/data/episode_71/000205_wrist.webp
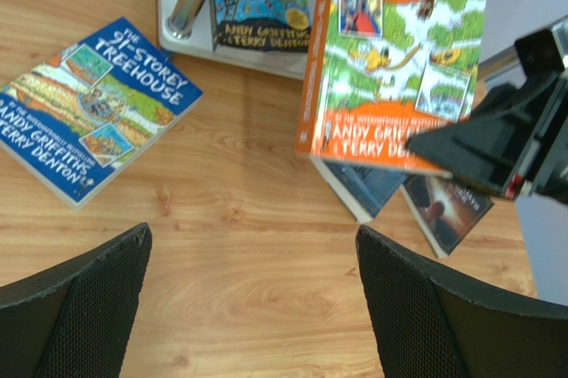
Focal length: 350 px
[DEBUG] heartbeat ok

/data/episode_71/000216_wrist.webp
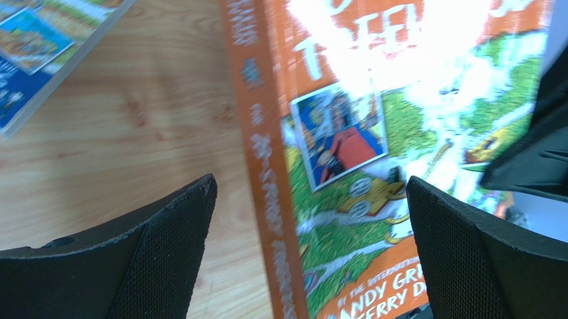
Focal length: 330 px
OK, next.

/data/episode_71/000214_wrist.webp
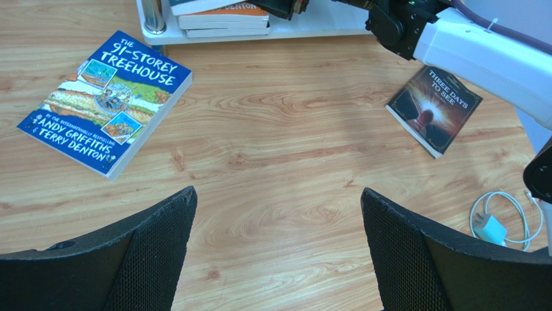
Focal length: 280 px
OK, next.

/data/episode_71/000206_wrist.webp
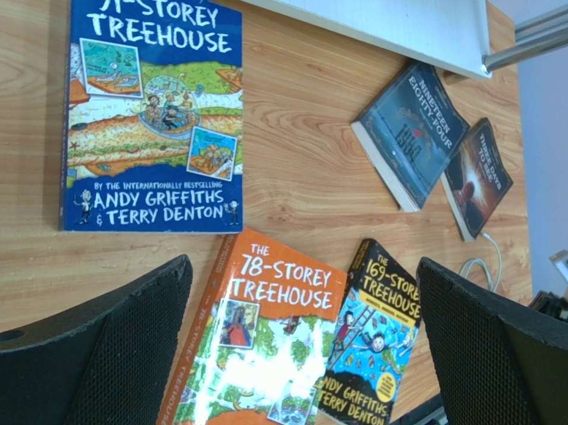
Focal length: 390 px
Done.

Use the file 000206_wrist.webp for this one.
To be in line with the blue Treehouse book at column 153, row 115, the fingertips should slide eleven centimetres to the left.
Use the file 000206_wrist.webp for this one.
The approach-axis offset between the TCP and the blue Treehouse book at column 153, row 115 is sixteen centimetres.
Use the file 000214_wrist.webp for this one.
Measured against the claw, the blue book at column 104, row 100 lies left.
